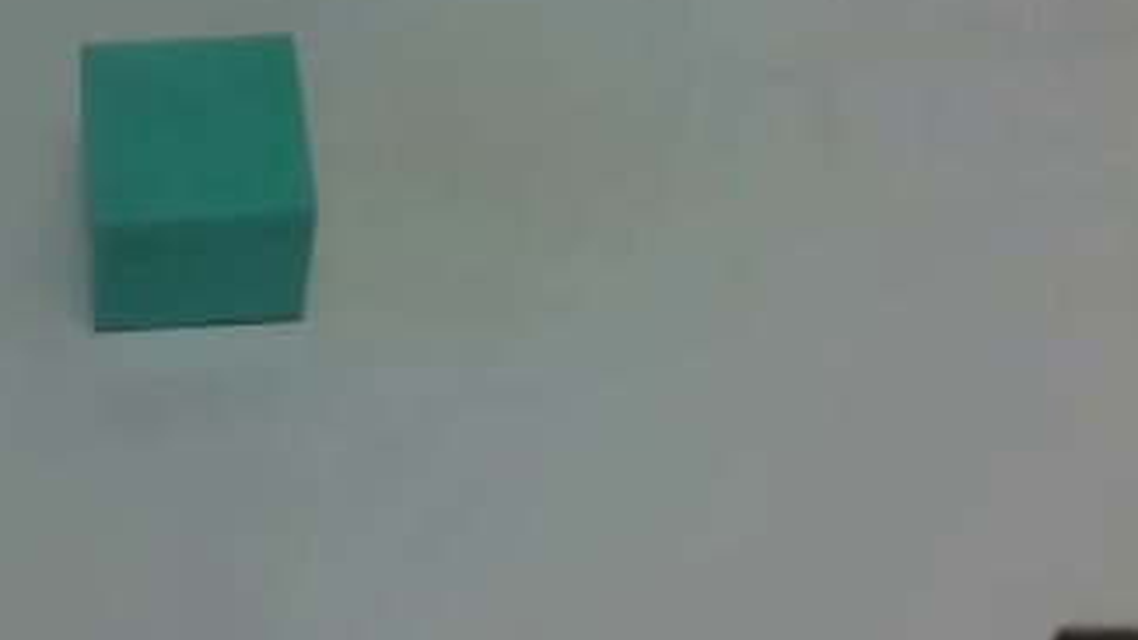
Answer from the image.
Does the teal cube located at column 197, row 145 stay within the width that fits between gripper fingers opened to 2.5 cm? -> No.
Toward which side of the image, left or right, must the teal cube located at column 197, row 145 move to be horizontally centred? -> Right.
